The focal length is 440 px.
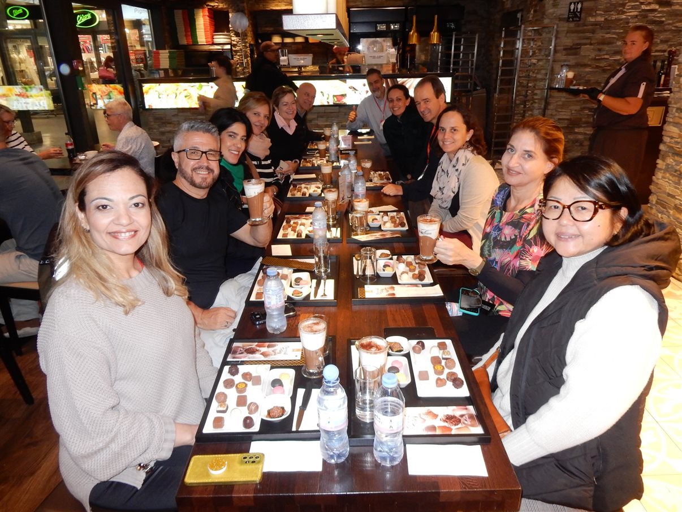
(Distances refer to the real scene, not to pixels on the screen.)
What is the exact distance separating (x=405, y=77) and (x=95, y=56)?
5.74m

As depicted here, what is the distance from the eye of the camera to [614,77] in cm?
508

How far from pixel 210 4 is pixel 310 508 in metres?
12.2

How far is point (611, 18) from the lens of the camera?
705cm

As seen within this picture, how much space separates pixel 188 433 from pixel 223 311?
30.6 inches

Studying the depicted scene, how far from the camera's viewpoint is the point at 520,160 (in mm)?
2299

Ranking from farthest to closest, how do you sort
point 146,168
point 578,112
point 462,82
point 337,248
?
1. point 462,82
2. point 578,112
3. point 146,168
4. point 337,248

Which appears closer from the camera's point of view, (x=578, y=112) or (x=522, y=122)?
(x=522, y=122)

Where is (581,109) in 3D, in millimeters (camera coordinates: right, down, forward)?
(4074, -2486, 7531)

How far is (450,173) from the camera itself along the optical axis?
3.30 meters

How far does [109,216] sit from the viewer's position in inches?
57.1

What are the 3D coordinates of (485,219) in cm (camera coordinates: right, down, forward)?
(102, -26, 313)

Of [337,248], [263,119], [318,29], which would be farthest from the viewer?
[263,119]

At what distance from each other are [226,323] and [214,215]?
0.78m

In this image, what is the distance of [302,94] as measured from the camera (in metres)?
5.64

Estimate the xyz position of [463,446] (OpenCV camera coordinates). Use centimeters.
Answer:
(35, 54, 126)

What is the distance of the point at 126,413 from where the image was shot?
1.36 metres

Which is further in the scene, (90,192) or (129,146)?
(129,146)

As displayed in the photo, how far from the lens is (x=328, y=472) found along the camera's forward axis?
3.90 feet

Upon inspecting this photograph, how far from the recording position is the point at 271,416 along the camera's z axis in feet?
4.39

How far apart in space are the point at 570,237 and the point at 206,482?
135 cm

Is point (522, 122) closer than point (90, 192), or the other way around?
point (90, 192)

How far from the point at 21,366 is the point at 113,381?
2.27 metres
